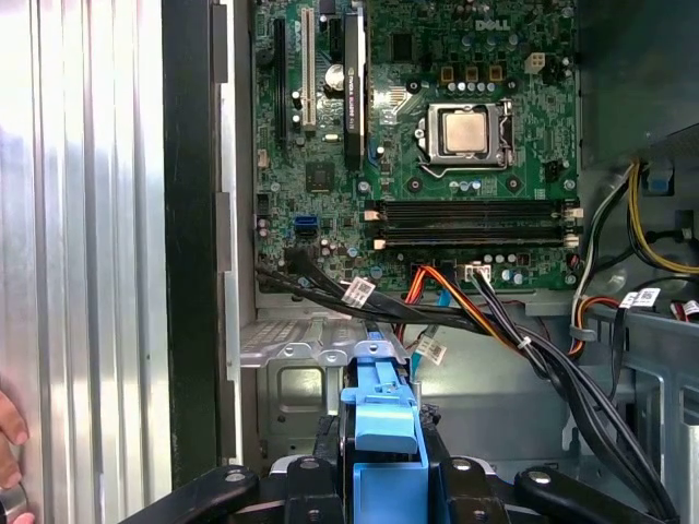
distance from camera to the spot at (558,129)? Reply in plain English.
13.0 in or so.
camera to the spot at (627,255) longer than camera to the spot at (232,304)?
yes
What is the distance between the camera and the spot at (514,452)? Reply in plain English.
The camera is 13.8 in from the spot at (514,452).
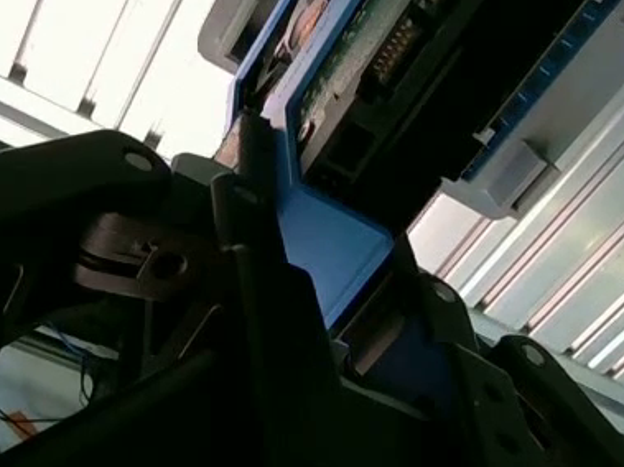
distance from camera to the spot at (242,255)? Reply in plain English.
3.8 in or so.
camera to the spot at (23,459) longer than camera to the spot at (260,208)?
no
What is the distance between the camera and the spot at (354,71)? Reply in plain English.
The camera is 5.1 in from the spot at (354,71).
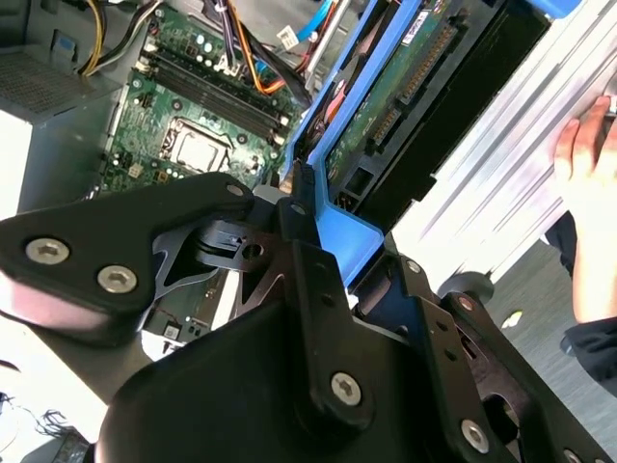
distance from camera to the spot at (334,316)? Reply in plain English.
3.1 in or so.
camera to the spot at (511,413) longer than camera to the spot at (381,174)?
no
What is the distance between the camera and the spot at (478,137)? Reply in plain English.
The camera is 16.9 in from the spot at (478,137).
